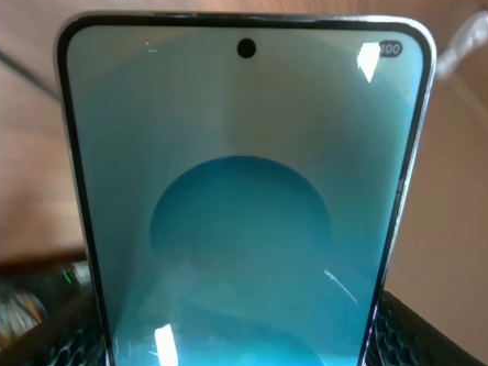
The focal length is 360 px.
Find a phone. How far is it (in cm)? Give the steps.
Location: (244, 115)
Opposite edges: (78, 196), (403, 196)
Size in pixels = 403 - 78 = 325 px
Physical size ≈ 7.1 cm
Distance from the camera = focal length × physical size / size in pixels = 360 × 7.1 / 325 = 7.9 cm
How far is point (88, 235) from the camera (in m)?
0.081
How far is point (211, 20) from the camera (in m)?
0.065
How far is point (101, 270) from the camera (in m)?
0.084
